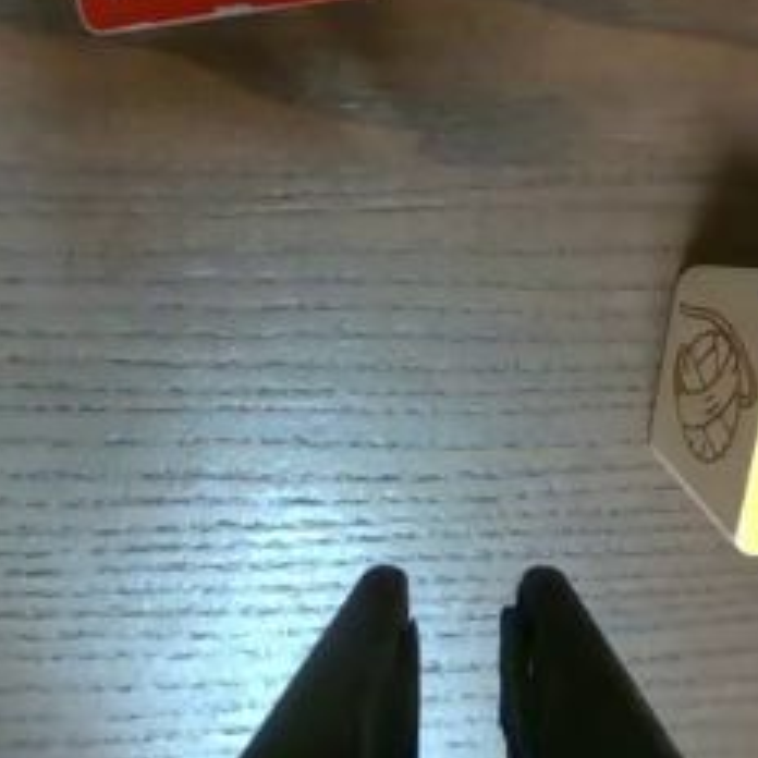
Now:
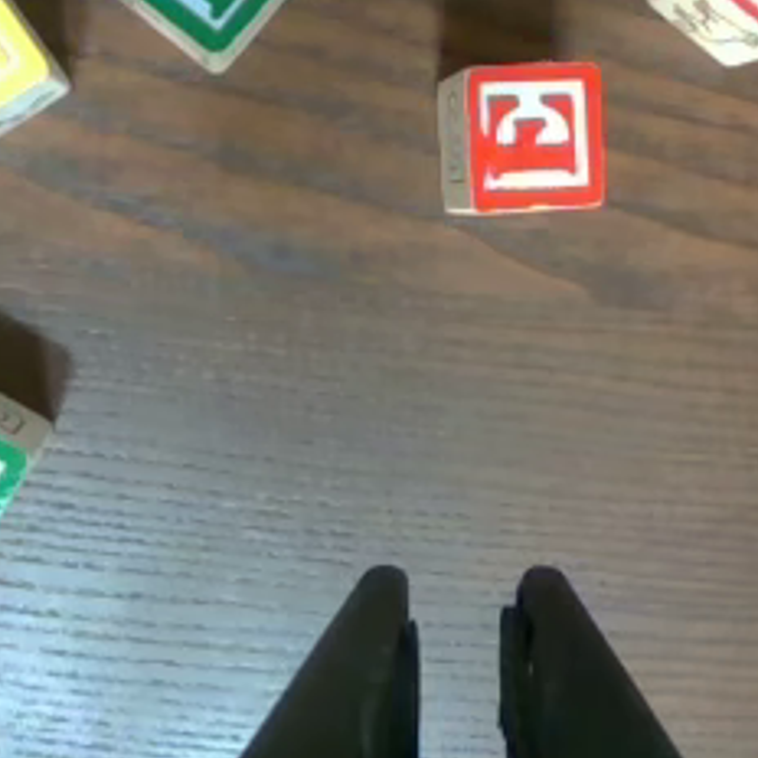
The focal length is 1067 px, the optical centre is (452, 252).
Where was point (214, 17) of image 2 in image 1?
out of view
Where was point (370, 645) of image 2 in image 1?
on the gripper
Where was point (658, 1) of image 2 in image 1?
out of view
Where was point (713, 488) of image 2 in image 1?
[650, 441]
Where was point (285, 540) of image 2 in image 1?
out of view
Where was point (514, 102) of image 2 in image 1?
out of view
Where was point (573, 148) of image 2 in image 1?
out of view
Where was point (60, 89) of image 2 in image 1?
out of view
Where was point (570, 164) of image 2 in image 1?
out of view
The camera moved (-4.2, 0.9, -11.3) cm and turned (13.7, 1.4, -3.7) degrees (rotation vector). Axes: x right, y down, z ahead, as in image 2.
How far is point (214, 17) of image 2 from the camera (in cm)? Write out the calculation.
Match in image 1: out of view, so can't triangulate
Estimated depth ≈ 20.5 cm
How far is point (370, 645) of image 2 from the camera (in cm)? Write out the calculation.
Match in image 1: it moves with the camera, so can't triangulate
Estimated depth ≈ 7.8 cm
